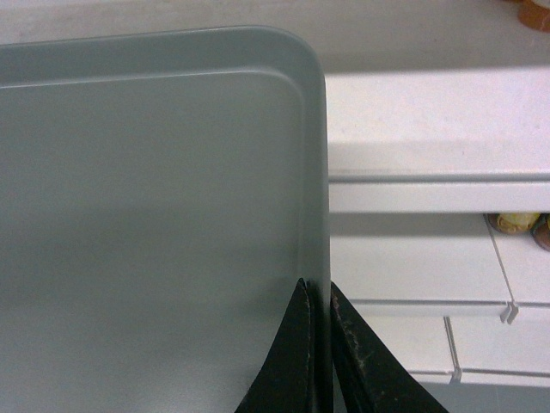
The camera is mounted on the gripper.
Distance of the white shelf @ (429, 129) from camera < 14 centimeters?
No.
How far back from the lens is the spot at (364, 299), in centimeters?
52.3 centimeters, roughly.
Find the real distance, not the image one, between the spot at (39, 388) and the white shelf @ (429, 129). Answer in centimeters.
Estimated: 31.2 centimeters.
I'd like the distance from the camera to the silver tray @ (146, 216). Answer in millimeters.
About 122 millimeters.
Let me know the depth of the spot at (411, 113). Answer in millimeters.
About 317 millimeters from the camera.
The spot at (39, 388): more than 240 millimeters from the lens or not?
No.
